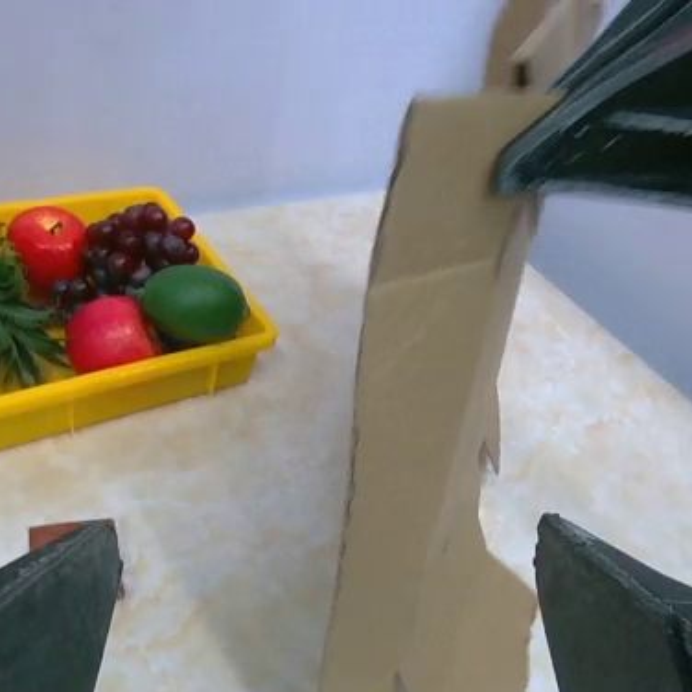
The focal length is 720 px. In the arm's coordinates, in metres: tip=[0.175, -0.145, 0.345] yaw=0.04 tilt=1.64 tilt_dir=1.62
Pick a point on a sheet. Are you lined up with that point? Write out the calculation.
Sheet: pixel (429, 424)
Spot straight below the gripper: below the picture
Error right in the picture ≈ 0.058 m
Error up in the picture ≈ 0.112 m
Picture right, in the arm's axes = (cos(yaw), sin(yaw)) = (cos(0.04), sin(0.04)) = (0.999, 0.040)
Picture up, in the arm's axes = (-sin(yaw), cos(yaw)) = (-0.040, 0.999)
Move = error right * picture right + error up * picture up = 0.058 * (0.999, 0.040) + 0.112 * (-0.040, 0.999) = (0.053, 0.114) m
Target = tip + move = (0.175, -0.145) + (0.053, 0.114) = (0.228, -0.031) m
Distance to move = sqrt(0.053^2 + 0.114^2) = 0.126 m
Lined up (within 0.02 m)? 0.126 >= 0.02, so no
